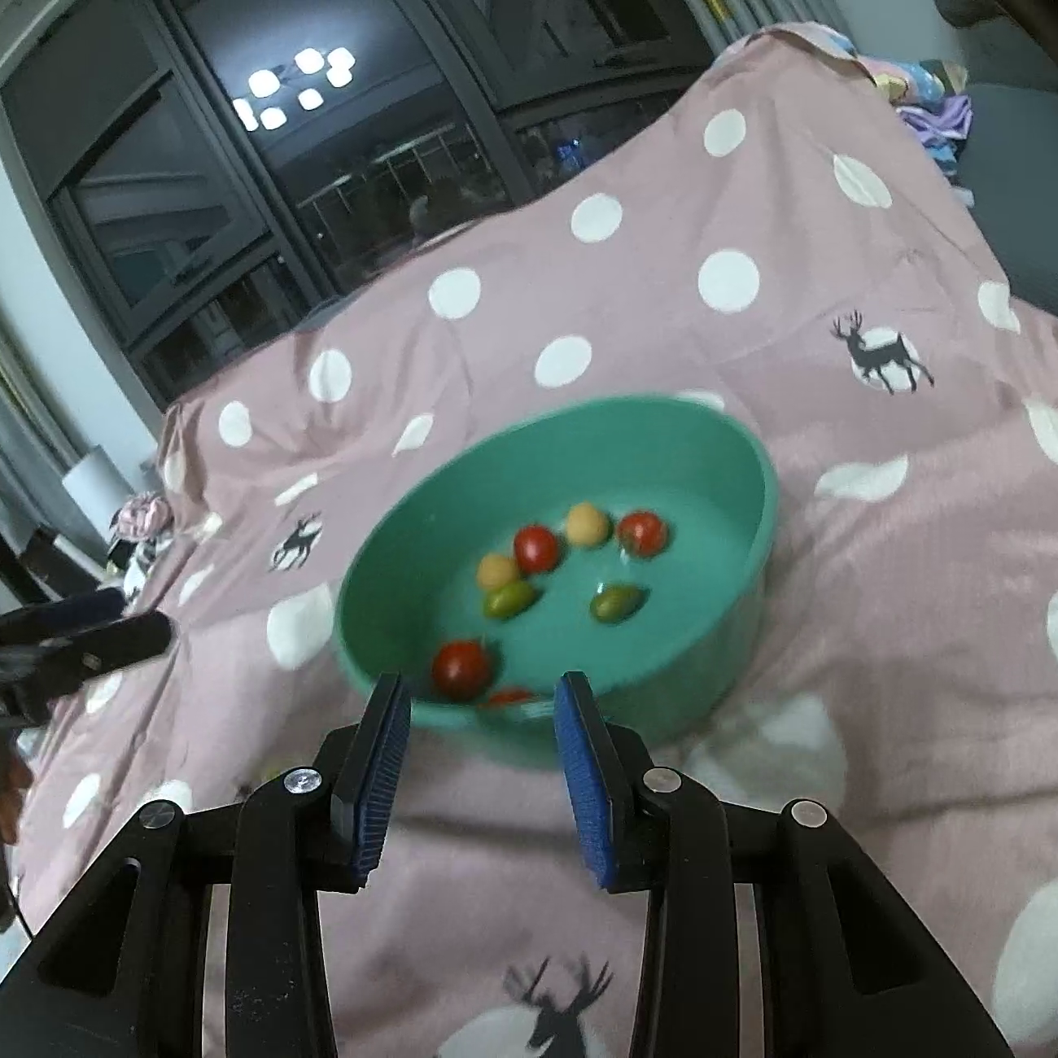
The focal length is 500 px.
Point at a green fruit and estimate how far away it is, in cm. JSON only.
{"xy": [513, 596], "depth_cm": 28.3}
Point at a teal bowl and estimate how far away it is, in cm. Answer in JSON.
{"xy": [671, 456], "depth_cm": 25.6}
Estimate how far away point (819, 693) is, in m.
0.16
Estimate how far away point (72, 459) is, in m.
1.16
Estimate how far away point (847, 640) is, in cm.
17.6
